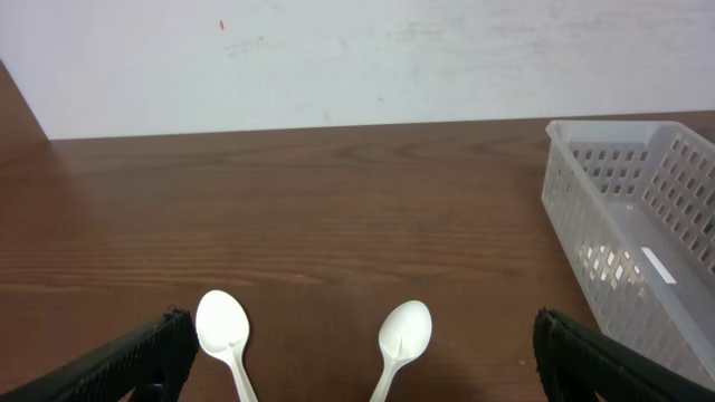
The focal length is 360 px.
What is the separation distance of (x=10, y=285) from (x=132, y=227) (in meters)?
0.111

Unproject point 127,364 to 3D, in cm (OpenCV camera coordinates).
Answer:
(-4.5, 3.2, 7.0)

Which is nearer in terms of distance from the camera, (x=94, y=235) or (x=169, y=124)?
(x=94, y=235)

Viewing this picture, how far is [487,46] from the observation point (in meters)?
0.529

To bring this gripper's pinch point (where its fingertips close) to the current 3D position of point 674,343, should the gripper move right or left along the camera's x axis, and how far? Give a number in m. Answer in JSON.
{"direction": "right", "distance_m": 0.161}

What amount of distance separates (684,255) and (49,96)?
85.8cm

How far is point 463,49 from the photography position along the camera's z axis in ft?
1.744

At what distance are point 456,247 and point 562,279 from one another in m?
0.096

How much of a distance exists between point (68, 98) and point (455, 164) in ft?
2.013

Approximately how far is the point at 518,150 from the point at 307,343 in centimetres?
39.9

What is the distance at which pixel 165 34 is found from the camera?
1.705 feet

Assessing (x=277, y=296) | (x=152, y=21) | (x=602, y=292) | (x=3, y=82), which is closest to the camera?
(x=602, y=292)

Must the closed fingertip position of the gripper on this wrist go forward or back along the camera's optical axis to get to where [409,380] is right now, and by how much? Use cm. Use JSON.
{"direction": "forward", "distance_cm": 15.6}

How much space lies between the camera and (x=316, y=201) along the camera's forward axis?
0.435 meters

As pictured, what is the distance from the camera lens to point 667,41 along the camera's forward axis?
52.7 cm

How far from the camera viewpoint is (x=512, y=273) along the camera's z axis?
32.8 cm

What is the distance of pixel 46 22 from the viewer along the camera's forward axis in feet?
1.679

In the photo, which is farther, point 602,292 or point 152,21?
point 152,21

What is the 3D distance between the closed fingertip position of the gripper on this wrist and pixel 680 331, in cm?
18.1

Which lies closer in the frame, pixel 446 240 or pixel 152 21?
pixel 446 240

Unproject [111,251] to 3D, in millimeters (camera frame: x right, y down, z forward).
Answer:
(-260, 52, 374)

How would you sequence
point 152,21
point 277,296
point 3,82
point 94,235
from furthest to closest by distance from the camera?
point 3,82
point 152,21
point 94,235
point 277,296

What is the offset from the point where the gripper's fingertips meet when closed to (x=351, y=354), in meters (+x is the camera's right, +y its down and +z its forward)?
(-0.006, 0.080, 0.174)

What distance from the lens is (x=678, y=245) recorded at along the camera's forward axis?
0.335 m

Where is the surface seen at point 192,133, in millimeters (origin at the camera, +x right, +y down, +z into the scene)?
(-284, -115, 612)

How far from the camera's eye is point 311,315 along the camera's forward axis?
29.9cm

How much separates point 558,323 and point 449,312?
22.3 cm
